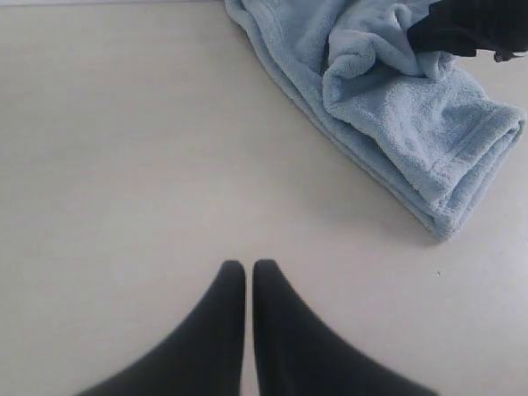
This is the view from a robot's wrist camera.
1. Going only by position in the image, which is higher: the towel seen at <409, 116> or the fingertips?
The towel seen at <409, 116>.
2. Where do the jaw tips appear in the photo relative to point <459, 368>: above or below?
Above.
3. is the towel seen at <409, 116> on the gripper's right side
Yes.
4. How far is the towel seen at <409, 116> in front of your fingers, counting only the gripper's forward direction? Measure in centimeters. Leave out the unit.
30.2
